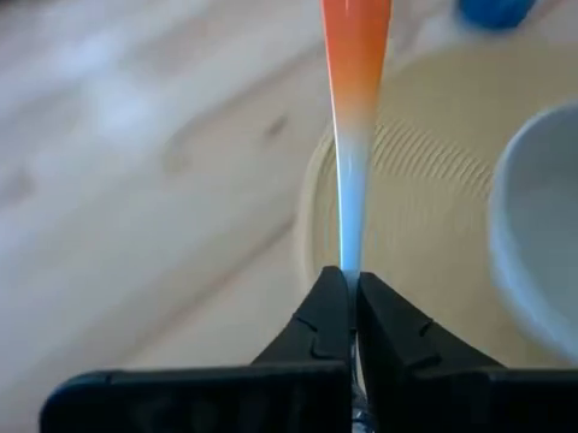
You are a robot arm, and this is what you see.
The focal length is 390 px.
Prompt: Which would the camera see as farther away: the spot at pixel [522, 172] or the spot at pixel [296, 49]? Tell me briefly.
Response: Looks like the spot at pixel [296, 49].

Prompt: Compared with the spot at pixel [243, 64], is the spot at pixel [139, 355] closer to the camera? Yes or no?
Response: yes

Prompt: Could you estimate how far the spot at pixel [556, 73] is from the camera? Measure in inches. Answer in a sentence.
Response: It's about 12.1 inches away.

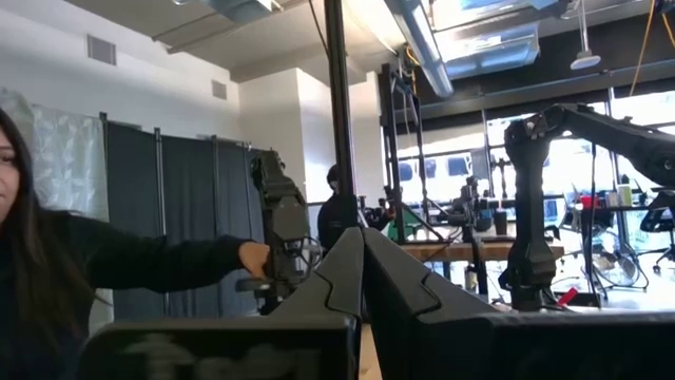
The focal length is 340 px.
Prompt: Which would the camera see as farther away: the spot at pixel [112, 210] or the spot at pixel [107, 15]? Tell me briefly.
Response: Looks like the spot at pixel [107, 15].

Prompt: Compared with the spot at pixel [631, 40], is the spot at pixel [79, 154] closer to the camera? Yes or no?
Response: yes

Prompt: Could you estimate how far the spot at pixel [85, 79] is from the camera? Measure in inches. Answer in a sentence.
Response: It's about 108.9 inches away.

